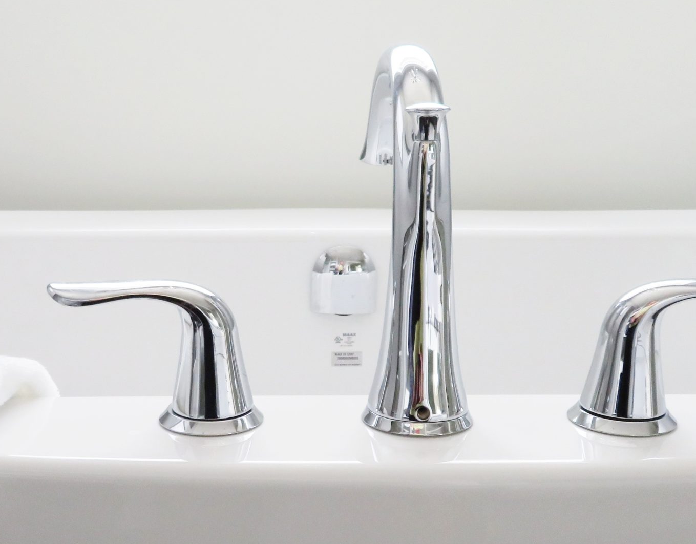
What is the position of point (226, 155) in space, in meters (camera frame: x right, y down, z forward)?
(-0.17, -0.16, 1.27)

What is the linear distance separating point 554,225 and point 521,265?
0.07 meters

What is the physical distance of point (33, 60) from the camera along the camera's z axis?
122 cm

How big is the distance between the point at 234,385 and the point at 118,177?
836 mm

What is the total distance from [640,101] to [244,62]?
55 centimetres

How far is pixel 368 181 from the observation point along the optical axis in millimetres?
1294

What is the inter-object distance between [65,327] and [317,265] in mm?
311

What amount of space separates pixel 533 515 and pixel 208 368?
0.18 metres

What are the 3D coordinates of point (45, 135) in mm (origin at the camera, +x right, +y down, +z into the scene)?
(-419, -190, 1238)

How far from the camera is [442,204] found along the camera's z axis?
55 cm

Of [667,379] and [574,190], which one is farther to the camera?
[574,190]

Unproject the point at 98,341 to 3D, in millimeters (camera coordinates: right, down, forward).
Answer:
(-300, 83, 1063)

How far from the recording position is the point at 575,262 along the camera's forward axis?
113cm

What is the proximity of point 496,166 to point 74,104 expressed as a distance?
0.59 metres

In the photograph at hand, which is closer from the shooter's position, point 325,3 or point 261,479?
point 261,479

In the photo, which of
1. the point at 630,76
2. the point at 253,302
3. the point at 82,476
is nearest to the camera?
the point at 82,476

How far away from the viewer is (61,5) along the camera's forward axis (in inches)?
47.6

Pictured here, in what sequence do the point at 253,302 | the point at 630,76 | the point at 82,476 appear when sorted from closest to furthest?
the point at 82,476 < the point at 253,302 < the point at 630,76

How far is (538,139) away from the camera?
4.32 ft

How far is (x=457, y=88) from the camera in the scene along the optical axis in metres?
1.29

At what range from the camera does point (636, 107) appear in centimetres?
133

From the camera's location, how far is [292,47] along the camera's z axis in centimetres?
125

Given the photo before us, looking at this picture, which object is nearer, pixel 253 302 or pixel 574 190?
pixel 253 302
